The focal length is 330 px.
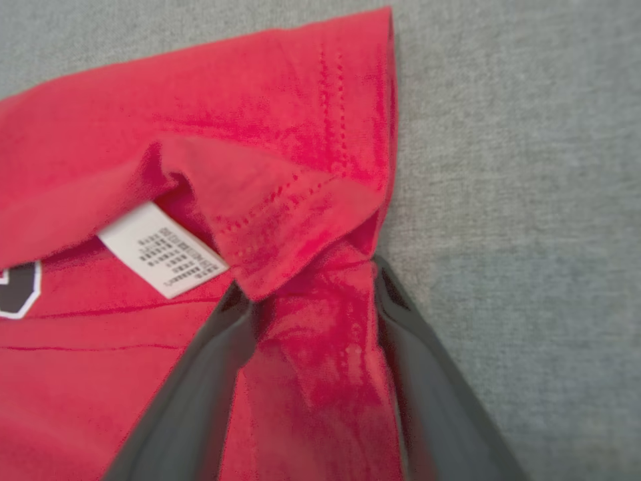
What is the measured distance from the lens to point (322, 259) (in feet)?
0.308

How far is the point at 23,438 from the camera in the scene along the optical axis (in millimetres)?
119

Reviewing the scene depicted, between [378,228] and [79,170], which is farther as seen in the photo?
[79,170]

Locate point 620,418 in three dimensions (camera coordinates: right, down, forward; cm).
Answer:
(6.9, 4.1, 7.7)

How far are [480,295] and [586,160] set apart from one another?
42 mm

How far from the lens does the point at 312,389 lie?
94 mm

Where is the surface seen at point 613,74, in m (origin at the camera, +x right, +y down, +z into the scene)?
(0.073, -0.041, 0.083)

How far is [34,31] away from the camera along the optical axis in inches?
5.83

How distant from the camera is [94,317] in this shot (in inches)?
4.72

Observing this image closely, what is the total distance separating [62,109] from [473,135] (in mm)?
140

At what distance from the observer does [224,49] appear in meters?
0.100

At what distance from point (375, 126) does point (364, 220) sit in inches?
1.05

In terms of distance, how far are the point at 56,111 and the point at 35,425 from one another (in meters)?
0.122

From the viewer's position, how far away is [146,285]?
113 millimetres

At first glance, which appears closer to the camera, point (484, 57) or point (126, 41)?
point (484, 57)

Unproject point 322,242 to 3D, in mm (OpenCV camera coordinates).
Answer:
(1, 0, 87)

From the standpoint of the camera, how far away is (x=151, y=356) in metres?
0.110

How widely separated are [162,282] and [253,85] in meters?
0.069

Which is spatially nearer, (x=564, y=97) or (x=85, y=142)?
(x=564, y=97)

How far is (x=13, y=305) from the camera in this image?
132mm

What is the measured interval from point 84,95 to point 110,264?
6.2 cm
